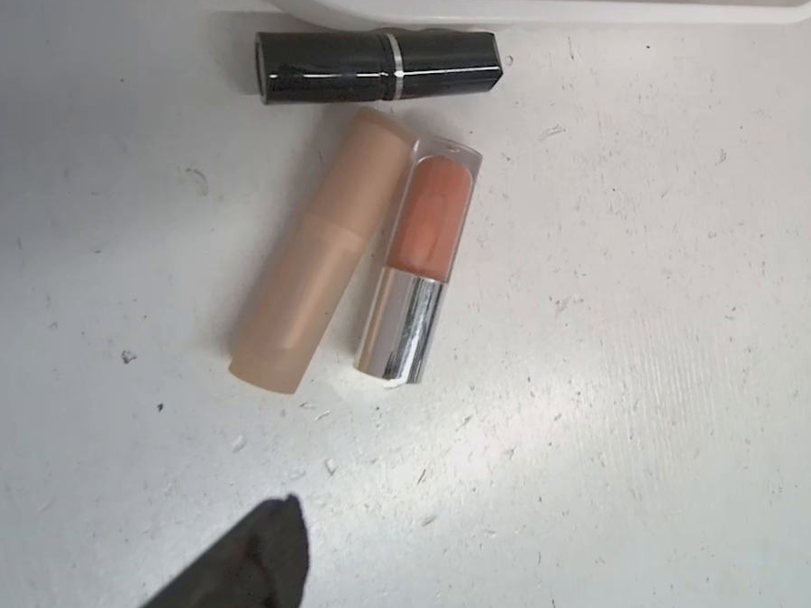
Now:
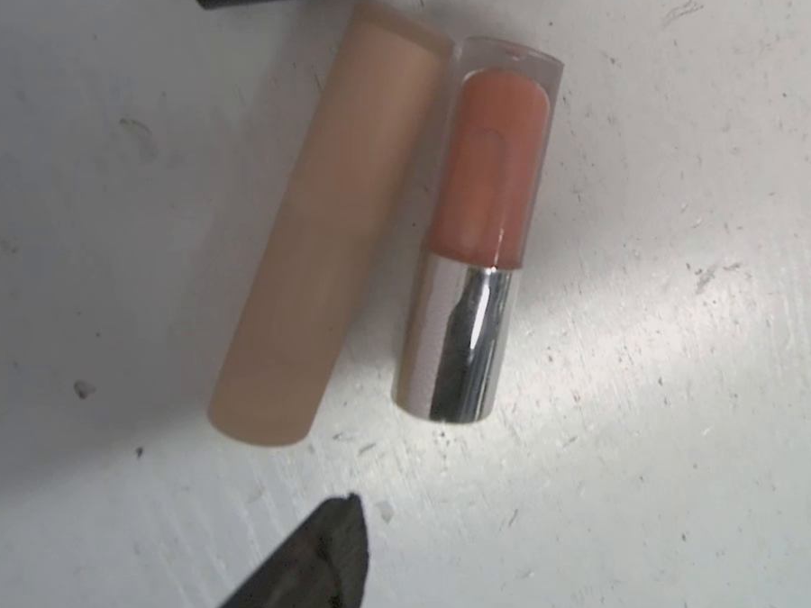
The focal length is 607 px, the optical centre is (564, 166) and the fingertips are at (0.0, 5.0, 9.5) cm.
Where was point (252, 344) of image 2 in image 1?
[267, 321]
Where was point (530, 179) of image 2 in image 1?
[458, 225]
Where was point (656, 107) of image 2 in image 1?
[534, 190]
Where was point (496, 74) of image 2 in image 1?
[440, 159]
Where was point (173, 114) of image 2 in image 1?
[223, 169]
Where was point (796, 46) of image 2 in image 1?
[620, 159]
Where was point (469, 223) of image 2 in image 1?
[419, 250]
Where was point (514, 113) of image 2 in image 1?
[452, 183]
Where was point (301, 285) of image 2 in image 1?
[307, 282]
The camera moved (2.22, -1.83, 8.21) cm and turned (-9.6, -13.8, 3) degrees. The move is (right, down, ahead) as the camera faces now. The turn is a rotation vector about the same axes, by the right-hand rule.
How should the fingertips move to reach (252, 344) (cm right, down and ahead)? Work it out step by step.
Same point in image 1: (267, 321)
Lens distortion: small
Corrected for the turn = (267, 321) rotated by (9.6, 13.8, -3) degrees = (443, 218)
Shift in x = 443 − 252 = 191 px
Pixels from centre = 443 − 564 = -121 px
Depth = (focal length × move right − pixels from centre × move ahead) / shift = (607 × 2.22 − (-121) × 8.21) / 191 = (1347.54 − (-993.41)) / 191 = 2340.95 / 191 = 12.3 cm
Right of the camera ≈ -6.4 cm
Down from the camera ≈ 3.4 cm
Offset = (right, down, depth) − fingertips = (-6.4, 3.4, 12.3) − (0.0, 5.0, 9.5) = (-6.4, -1.6, 2.8) cm
Between the fingers? no
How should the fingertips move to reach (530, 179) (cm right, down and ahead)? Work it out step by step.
Same point in image 1: (458, 225)
Lens distortion: small
Corrected for the turn = (458, 225) rotated by (9.6, 13.8, -3) degrees = (606, 124)
Shift in x = 606 − 530 = 76 px
Pixels from centre = 606 − 564 = 42 px
Depth = (focal length × move right − pixels from centre × move ahead) / shift = (607 × 2.22 − 42 × 8.21) / 76 = (1347.54 − 344.82) / 76 = 1002.72 / 76 = 13.2 cm
Right of the camera = (x − centre x) × depth / focal length = (530 − 564) × 13.2 / 607 = -0.7 cm
Down from the camera = (y − centre y) × depth / focal length = (179 − 166) × 13.2 / 607 = 0.3 cm
Offset = (right, down, depth) − fingertips = (-0.7, 0.3, 13.2) − (0.0, 5.0, 9.5) = (-0.7, -4.7, 3.7) cm
Between the fingers? no
